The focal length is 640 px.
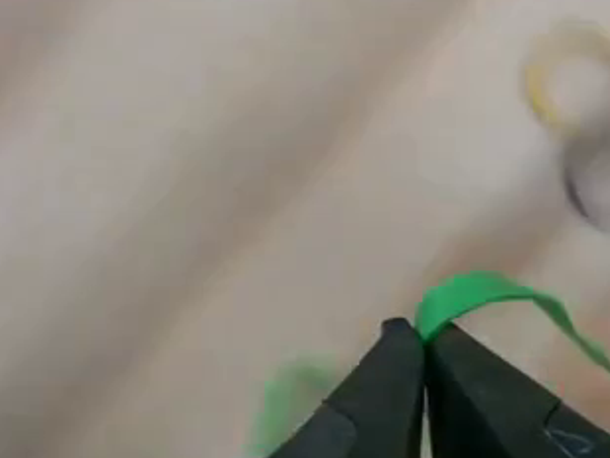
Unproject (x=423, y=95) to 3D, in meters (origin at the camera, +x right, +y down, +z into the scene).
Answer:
(0.037, -0.041, 0.197)

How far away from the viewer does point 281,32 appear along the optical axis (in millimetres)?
205

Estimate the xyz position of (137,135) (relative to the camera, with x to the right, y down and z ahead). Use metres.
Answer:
(-0.054, -0.030, 0.214)

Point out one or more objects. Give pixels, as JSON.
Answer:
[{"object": "green rubber band", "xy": [466, 295]}]

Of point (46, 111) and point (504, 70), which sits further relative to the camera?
point (46, 111)

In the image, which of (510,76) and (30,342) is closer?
(510,76)

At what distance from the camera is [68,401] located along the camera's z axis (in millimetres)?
222

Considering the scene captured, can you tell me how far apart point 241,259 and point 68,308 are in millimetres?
62

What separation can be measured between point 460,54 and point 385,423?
152 millimetres

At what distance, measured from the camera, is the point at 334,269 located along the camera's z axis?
0.669 feet

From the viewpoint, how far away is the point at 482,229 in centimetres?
19.5

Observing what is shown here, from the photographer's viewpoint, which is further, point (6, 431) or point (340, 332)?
point (6, 431)

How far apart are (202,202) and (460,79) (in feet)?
0.30

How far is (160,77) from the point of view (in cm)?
21.2

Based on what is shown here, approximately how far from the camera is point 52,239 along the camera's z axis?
0.725 ft

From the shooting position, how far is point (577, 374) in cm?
19.1

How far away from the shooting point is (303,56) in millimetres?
204

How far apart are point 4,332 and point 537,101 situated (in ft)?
0.63
